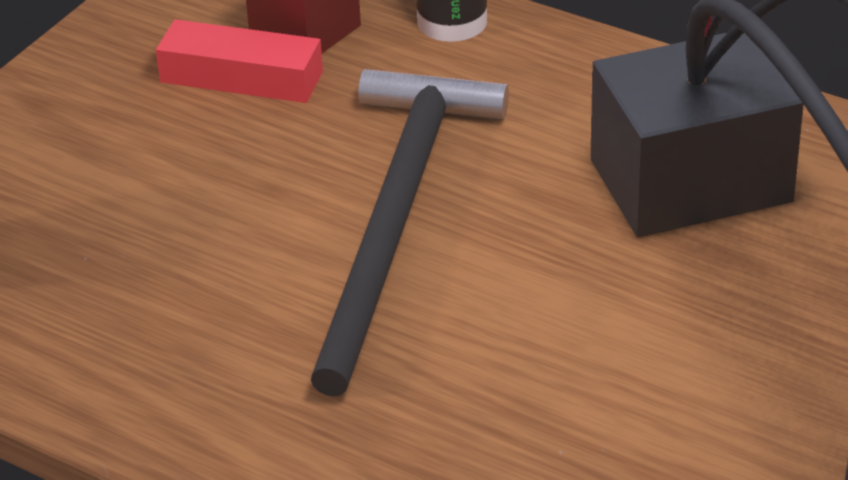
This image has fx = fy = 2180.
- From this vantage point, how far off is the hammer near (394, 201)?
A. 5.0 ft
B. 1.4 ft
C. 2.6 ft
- A
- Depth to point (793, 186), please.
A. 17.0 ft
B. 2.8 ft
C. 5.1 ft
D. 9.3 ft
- C
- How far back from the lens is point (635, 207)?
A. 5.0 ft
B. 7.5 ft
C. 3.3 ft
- A
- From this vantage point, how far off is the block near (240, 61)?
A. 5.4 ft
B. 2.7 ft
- A
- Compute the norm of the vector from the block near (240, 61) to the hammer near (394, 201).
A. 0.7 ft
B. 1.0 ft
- A
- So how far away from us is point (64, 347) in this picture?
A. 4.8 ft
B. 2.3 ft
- A
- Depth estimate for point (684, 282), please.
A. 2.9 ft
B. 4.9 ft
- B
